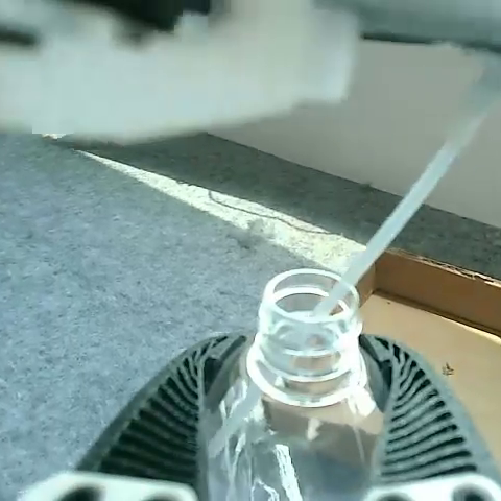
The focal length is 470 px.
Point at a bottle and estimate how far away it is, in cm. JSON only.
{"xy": [302, 444], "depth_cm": 10.1}
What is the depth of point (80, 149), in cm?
57.4
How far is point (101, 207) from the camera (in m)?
0.469
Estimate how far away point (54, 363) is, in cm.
30.7
